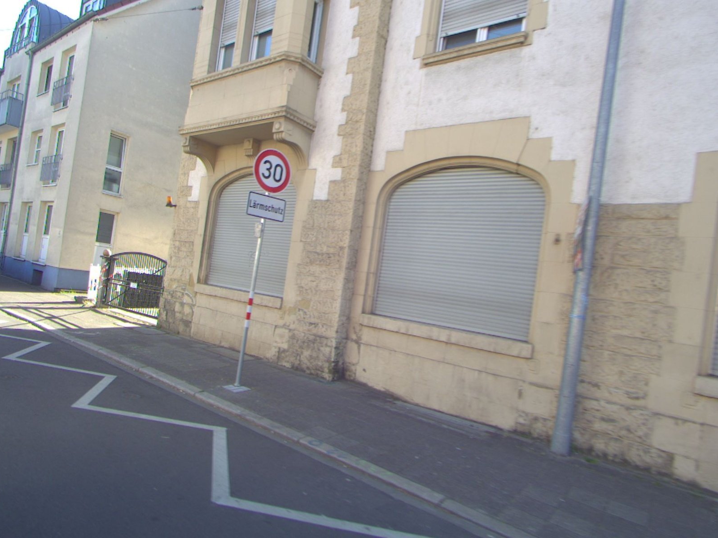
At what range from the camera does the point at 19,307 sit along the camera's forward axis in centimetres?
1108

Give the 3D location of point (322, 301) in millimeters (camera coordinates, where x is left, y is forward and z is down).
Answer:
(616, 7366, 532)

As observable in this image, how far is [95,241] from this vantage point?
1533 centimetres

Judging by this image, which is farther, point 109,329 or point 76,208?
point 76,208

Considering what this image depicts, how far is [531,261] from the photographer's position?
599 cm

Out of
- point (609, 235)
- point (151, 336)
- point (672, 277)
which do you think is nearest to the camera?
point (672, 277)

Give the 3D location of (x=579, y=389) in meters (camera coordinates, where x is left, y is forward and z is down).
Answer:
(-2.57, 5.23, 1.36)

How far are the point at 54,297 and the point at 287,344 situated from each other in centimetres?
1034

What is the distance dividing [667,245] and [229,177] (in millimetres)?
7679

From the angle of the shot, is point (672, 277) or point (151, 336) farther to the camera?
point (151, 336)

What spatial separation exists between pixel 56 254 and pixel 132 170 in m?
3.88

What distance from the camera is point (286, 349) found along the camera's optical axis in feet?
25.2

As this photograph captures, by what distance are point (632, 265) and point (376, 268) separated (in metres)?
3.56

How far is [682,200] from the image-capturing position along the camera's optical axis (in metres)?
4.97

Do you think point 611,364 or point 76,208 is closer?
point 611,364

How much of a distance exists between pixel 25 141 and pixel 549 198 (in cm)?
2044

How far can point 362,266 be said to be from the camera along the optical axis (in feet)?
24.1

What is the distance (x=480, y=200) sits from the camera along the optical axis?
6493 millimetres

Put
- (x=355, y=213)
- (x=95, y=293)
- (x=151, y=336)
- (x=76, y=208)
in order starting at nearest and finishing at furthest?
(x=355, y=213) < (x=151, y=336) < (x=95, y=293) < (x=76, y=208)

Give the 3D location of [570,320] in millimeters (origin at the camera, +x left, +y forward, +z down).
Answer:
(-2558, 5452, 608)

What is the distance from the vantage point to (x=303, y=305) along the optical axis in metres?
7.61

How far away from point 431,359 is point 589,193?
9.55 feet

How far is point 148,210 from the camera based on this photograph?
55.1ft
